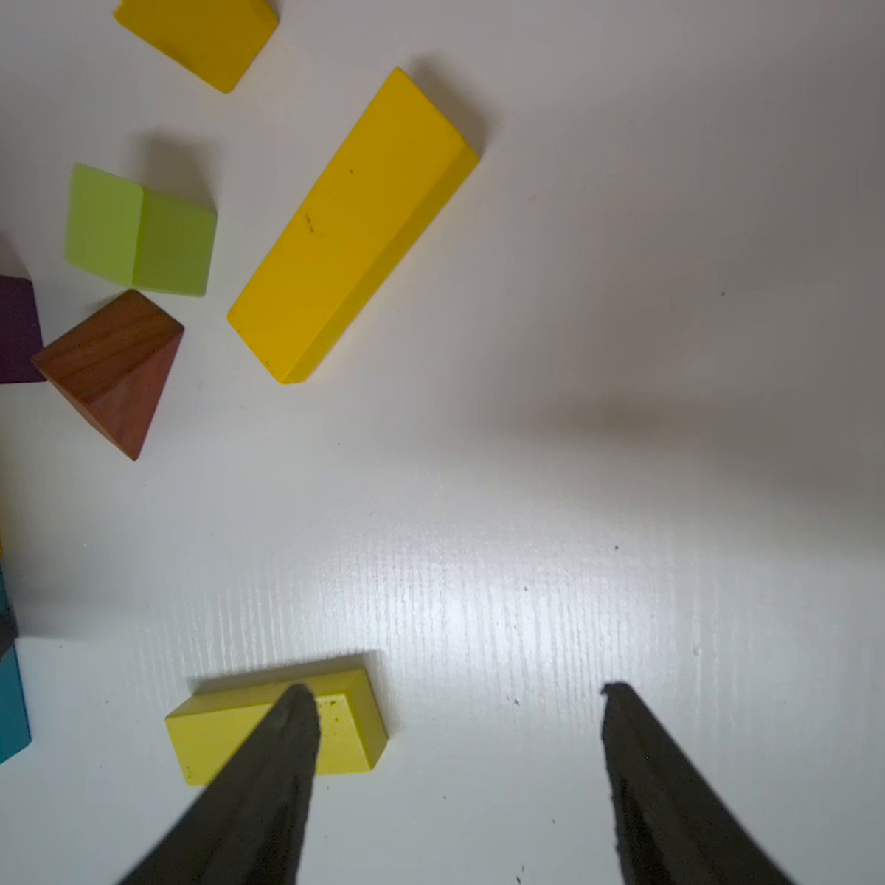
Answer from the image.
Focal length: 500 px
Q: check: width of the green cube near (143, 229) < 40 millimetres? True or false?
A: true
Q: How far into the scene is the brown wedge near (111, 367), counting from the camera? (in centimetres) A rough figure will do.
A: Around 18 centimetres.
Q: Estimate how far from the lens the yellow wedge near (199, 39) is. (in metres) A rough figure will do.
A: 0.15 metres, roughly.
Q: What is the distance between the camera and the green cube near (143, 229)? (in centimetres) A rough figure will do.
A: 15 centimetres, roughly.
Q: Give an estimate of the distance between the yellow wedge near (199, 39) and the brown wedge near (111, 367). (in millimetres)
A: Around 103 millimetres, point to point.
